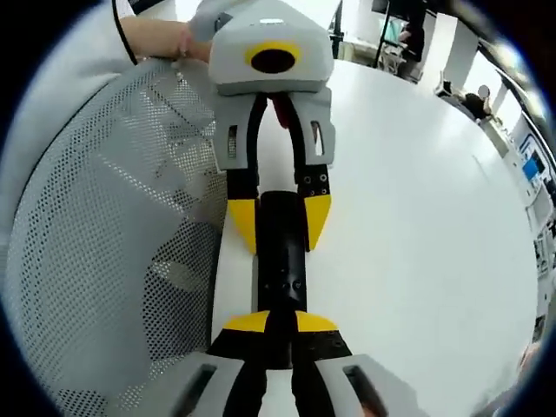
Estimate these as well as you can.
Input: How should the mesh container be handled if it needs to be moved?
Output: Hold it by its rim and lift it gently so the mesh does not get bent or snagged.
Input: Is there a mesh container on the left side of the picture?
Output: Yes, a grey mesh container is on the left.
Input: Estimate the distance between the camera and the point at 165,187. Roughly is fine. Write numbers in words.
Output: seventeen centimetres
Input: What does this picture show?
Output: Two grippers with yellow tips meet at a black elongated object over a white table, beside a grey mesh container, with a room and people in the background.
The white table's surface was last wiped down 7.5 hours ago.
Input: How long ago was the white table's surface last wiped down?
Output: It was last wiped down 7.5 hours ago.
